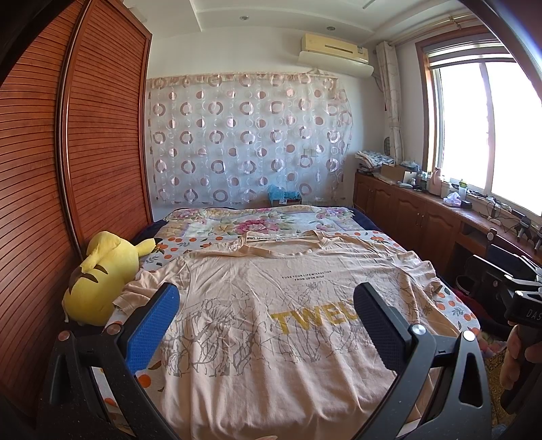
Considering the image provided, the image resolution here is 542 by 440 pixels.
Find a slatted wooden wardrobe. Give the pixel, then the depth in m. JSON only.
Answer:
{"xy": [101, 135], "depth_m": 0.650}

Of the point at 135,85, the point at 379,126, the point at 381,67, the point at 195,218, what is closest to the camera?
the point at 135,85

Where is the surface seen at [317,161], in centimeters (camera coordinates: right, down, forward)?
(55.1, -71.9, 214.3)

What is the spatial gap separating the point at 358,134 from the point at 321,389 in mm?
2461

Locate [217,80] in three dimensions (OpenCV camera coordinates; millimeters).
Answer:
(-492, -1504, 1710)

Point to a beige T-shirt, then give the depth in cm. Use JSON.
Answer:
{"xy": [271, 338], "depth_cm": 26.0}

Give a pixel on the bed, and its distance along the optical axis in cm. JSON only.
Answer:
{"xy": [341, 217], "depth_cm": 149.1}

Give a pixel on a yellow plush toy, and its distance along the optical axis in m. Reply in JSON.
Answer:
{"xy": [98, 277], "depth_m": 0.469}

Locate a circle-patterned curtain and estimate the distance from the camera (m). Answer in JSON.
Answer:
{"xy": [243, 135], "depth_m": 1.973}

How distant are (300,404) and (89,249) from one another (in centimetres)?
77.4

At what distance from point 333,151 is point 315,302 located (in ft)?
6.95

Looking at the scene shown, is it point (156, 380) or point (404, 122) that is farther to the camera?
point (404, 122)

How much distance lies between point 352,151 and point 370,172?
1.032 feet

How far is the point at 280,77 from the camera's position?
69.40 inches

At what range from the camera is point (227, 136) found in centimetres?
195.2

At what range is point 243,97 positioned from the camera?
181.8 centimetres

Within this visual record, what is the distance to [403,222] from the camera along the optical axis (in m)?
1.54

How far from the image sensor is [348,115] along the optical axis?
1.96 metres

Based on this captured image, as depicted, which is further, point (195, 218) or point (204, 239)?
point (195, 218)

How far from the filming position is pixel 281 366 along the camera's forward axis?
0.711 feet

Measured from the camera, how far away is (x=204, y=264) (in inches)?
16.83

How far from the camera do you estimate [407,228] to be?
150.1 centimetres
